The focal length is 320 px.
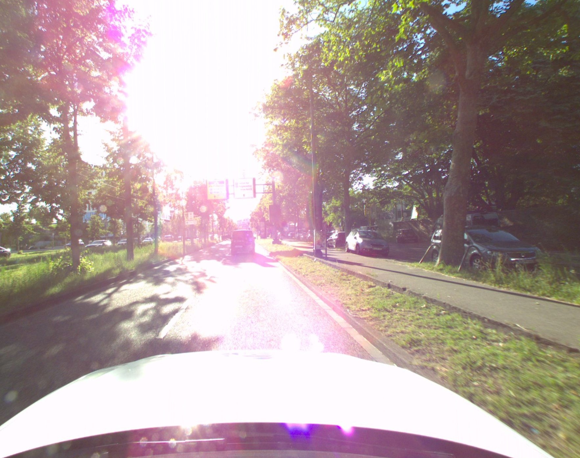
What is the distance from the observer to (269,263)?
15795 millimetres

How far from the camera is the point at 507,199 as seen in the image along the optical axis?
102 ft

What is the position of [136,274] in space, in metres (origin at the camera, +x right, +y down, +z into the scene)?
(-6.10, 1.76, 11.75)

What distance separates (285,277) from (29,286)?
24.1 feet

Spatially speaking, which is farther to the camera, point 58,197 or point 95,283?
point 58,197

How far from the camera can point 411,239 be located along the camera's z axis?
117 ft

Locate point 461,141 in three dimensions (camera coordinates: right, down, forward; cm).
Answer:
(500, -259, 1050)

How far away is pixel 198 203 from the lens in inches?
1481

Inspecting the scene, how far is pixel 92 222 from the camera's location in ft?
180

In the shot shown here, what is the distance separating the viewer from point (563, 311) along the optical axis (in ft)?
17.9

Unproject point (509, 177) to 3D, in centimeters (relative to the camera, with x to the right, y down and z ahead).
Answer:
(1669, -400, 2786)

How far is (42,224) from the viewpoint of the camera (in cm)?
6643

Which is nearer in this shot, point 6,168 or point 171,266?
point 171,266

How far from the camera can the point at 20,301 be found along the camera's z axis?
6.00 meters

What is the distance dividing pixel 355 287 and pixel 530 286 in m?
3.37

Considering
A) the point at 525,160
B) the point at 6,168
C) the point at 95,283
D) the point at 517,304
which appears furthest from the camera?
the point at 525,160

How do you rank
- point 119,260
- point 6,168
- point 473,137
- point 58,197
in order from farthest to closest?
point 58,197
point 6,168
point 119,260
point 473,137

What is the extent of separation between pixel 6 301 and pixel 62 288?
70.7 inches

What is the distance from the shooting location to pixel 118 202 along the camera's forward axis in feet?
125

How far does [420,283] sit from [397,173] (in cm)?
3033

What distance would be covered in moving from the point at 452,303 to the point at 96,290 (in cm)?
872

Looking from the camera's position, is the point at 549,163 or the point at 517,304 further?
the point at 549,163

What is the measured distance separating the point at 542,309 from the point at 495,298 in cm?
83
